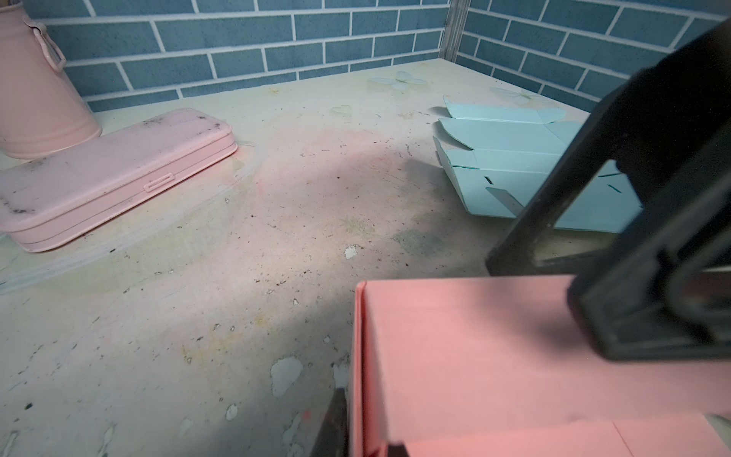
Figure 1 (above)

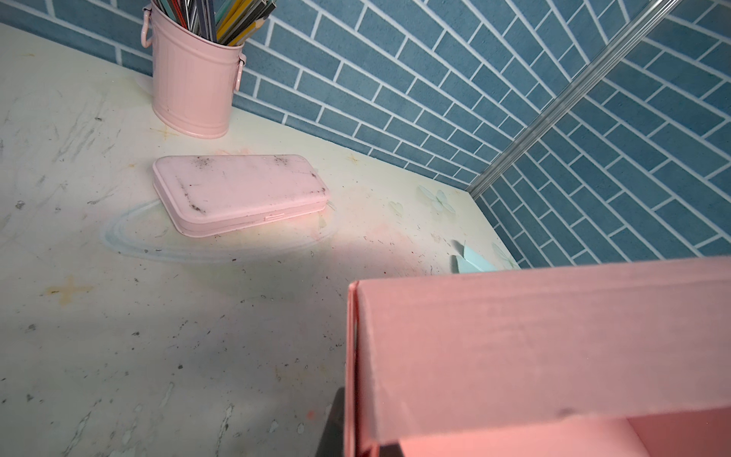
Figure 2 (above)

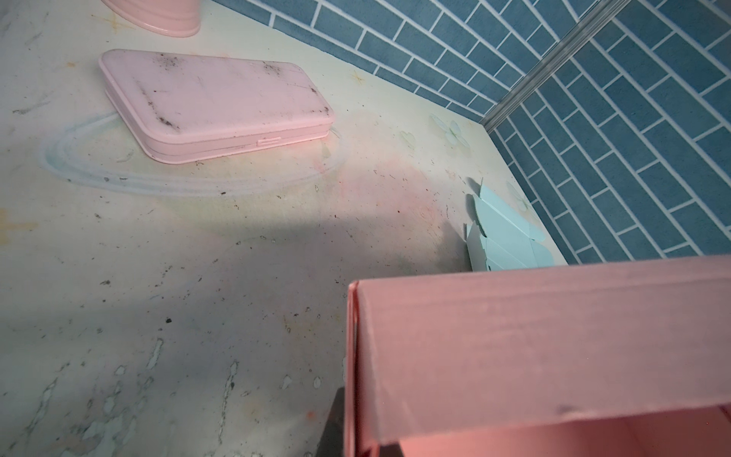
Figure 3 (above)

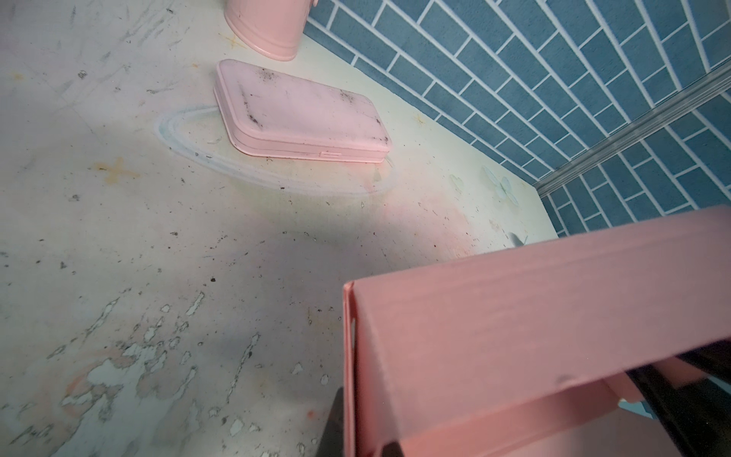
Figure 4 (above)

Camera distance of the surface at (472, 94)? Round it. around 54 cm
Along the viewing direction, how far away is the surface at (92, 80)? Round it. around 20 cm
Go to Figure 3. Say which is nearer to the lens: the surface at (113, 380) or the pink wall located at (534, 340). the pink wall located at (534, 340)
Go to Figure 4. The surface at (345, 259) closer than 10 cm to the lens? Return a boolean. false
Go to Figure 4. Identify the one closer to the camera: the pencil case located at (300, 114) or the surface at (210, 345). the surface at (210, 345)
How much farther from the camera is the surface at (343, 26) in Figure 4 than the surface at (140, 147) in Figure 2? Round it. 13 cm
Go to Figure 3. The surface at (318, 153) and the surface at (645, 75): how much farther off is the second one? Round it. around 22 cm
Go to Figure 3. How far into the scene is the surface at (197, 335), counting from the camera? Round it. around 17 cm
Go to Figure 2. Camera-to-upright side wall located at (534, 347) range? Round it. around 6 cm
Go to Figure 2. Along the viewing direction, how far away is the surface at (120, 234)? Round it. around 24 cm
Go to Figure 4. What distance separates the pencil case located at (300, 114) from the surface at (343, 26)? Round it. around 28 cm
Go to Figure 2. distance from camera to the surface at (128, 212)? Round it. around 25 cm
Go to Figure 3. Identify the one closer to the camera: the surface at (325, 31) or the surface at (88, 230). the surface at (88, 230)
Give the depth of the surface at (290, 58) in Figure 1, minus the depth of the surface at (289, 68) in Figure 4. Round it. 16 cm
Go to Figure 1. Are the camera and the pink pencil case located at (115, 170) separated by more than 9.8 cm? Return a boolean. true
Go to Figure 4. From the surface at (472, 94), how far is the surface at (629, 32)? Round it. around 26 cm
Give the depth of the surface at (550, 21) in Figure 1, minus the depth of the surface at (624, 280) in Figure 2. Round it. 44 cm
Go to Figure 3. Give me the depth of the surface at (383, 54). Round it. around 52 cm
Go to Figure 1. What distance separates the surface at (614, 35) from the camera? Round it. around 45 cm
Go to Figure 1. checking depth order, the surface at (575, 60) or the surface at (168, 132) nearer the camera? the surface at (168, 132)
